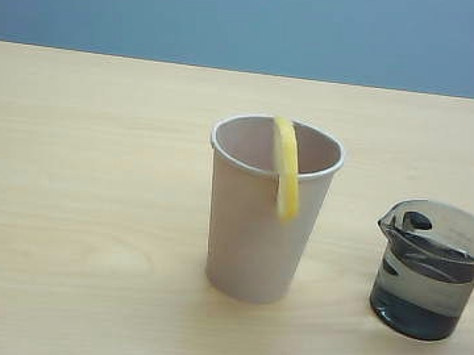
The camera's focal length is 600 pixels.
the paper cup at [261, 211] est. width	0.058 metres
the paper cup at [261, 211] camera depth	0.305 metres
